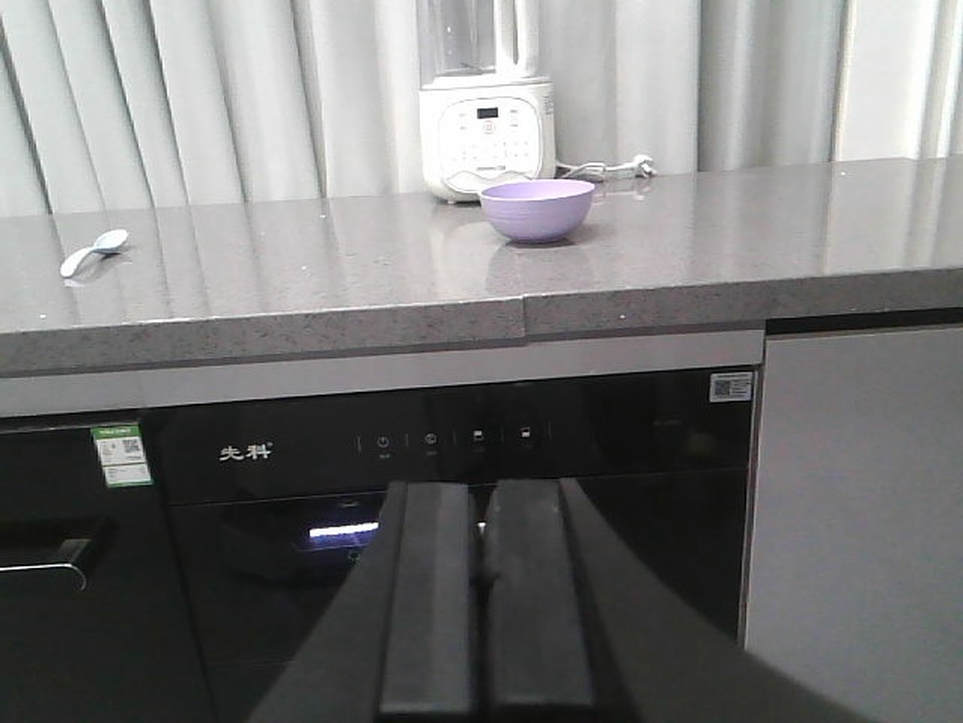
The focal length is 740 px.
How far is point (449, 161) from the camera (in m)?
1.082
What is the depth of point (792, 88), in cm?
126.3
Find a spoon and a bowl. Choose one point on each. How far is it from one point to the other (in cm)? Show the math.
Spoon: pixel (109, 241), depth: about 95.0 cm
Bowl: pixel (533, 211), depth: about 81.7 cm
Difference across the image: about 52.7 cm
Depth difference = 95.0 - 81.7 = 13.3 cm
Distance = sqrt(difference across the image^2 + depth difference^2) = sqrt(52.7^2 + 13.3^2) = 54.4 cm
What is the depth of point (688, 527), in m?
0.779
